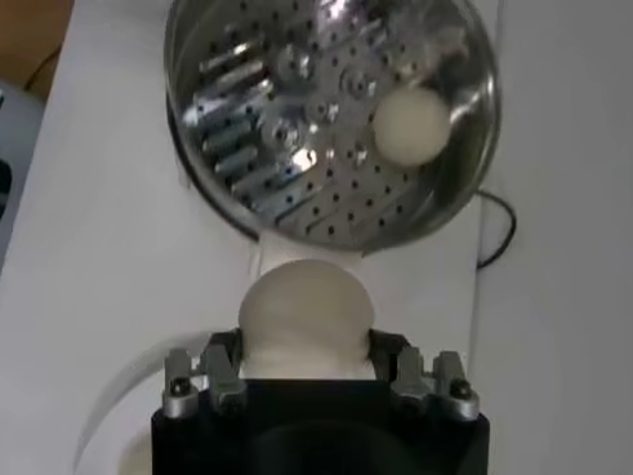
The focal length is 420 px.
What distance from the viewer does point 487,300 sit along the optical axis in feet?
2.013

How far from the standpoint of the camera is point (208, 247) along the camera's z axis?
511mm

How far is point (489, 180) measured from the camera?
0.639 m

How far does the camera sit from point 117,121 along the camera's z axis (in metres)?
0.499

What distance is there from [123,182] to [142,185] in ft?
0.074

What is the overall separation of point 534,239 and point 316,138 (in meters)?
0.409

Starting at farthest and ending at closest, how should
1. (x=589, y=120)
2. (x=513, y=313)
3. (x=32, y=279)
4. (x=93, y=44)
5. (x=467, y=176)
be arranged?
1. (x=589, y=120)
2. (x=513, y=313)
3. (x=93, y=44)
4. (x=32, y=279)
5. (x=467, y=176)

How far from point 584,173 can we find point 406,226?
43.9 cm

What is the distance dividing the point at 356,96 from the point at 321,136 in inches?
2.27

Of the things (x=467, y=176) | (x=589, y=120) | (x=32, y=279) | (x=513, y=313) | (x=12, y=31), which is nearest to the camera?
(x=467, y=176)

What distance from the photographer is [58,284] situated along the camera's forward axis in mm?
457

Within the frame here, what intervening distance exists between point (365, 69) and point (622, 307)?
0.550m

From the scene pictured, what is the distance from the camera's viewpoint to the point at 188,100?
1.235 feet

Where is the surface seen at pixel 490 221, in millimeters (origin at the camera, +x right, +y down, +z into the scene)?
(252, -23, 633)

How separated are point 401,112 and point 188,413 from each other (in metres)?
0.341

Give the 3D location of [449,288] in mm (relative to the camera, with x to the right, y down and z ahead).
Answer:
(183, 71, 600)

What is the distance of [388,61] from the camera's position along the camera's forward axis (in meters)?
0.446

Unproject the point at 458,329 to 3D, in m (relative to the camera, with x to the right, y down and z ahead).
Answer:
(0.194, 0.127, 0.596)

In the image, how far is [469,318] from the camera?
1.979 ft

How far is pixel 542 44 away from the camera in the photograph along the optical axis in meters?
0.698

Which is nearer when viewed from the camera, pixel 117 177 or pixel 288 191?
pixel 288 191

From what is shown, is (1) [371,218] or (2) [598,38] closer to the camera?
(1) [371,218]
